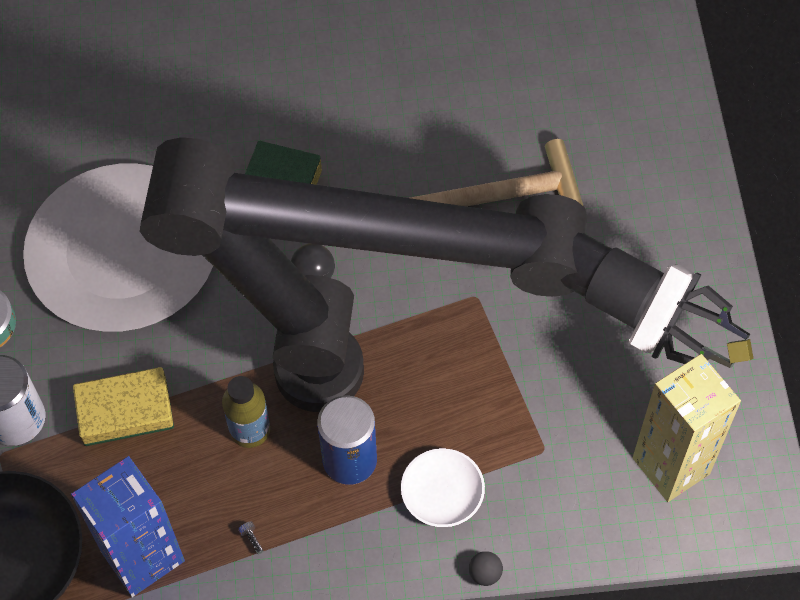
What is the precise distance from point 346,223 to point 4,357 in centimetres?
47.0

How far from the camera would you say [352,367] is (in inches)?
78.64

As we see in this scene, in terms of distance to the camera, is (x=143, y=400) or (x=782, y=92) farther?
(x=782, y=92)

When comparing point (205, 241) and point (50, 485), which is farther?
point (50, 485)

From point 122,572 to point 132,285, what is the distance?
1.380 feet

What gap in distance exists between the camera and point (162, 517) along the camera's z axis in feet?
5.839

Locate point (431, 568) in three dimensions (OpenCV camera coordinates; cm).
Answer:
(3.7, 31.6, 191.3)

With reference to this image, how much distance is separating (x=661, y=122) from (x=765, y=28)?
1.148m

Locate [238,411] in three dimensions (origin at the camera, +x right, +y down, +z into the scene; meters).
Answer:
(-0.189, 0.131, 1.906)

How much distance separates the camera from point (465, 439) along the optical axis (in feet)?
6.525

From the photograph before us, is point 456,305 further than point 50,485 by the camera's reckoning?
Yes

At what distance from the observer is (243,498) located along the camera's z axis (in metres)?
1.956

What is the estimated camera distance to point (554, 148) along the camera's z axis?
2155 mm

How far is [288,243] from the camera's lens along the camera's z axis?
2.122 m

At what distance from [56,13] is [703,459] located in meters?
1.106

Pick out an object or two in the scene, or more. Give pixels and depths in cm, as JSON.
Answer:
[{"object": "ball", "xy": [314, 260], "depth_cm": 204.6}, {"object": "box", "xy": [129, 525], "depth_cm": 174.0}]

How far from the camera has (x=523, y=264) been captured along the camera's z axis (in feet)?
6.192

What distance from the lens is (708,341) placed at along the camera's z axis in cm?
204.8
